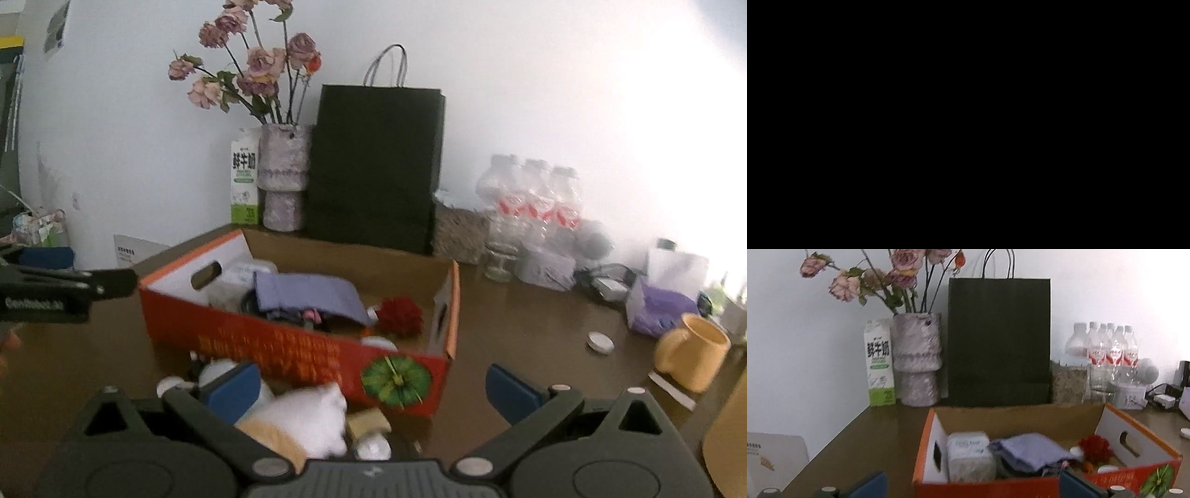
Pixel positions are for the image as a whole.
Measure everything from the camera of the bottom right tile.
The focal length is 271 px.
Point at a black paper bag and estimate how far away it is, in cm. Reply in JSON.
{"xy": [999, 341], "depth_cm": 64.3}
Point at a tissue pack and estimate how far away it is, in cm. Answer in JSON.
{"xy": [970, 453], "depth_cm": 36.8}
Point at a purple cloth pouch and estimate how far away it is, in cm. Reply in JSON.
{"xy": [1030, 453], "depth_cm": 35.0}
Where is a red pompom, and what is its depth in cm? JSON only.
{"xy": [1095, 448], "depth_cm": 40.2}
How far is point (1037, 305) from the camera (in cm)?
61.0
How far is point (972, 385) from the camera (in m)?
0.676
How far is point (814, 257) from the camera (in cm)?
49.7
